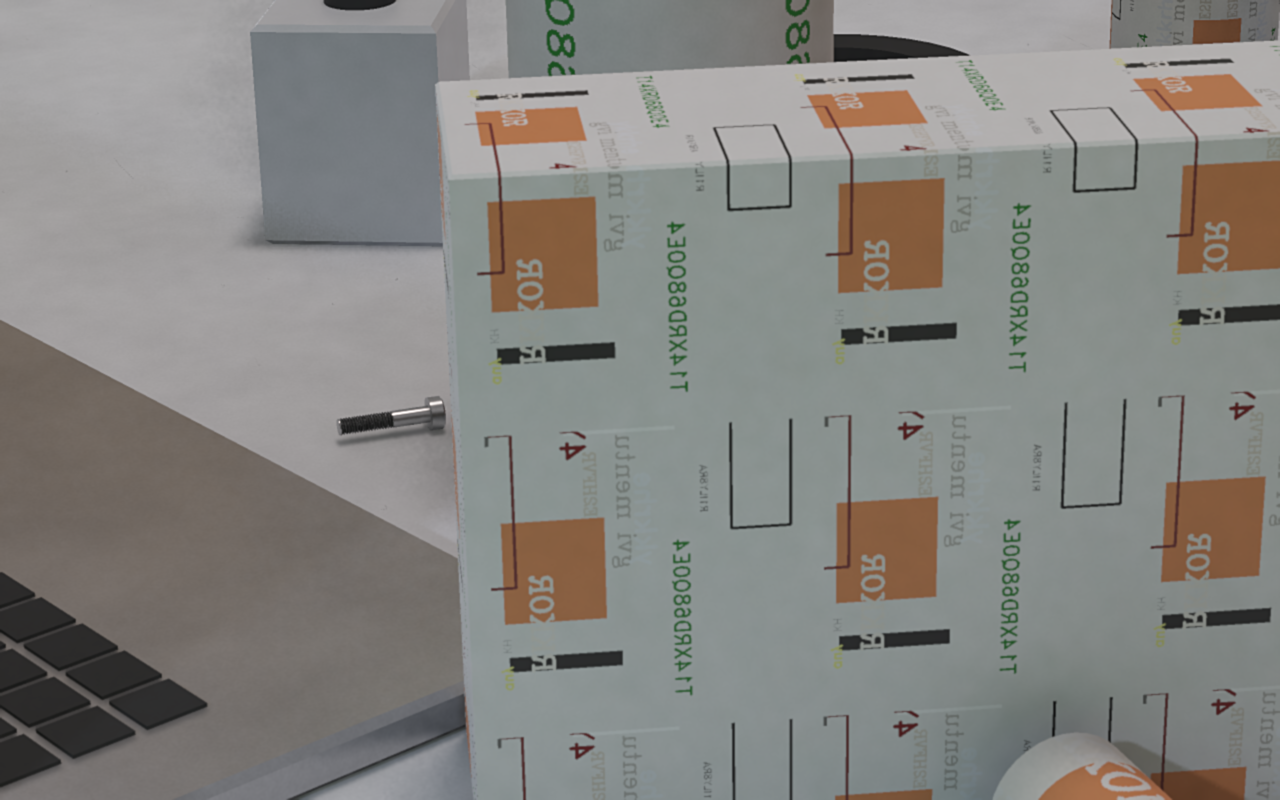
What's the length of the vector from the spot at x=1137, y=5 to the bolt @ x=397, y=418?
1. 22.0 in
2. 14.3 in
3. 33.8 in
2
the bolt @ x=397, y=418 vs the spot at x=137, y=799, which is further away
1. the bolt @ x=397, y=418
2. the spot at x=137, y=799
1
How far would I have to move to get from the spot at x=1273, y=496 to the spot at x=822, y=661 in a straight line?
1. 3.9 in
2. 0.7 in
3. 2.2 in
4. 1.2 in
1
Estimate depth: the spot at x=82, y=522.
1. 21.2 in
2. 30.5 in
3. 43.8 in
2
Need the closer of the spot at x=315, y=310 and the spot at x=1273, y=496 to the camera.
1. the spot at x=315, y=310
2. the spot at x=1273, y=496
2
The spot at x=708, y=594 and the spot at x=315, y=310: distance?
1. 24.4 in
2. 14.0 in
2
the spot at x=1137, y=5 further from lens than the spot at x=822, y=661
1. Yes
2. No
1
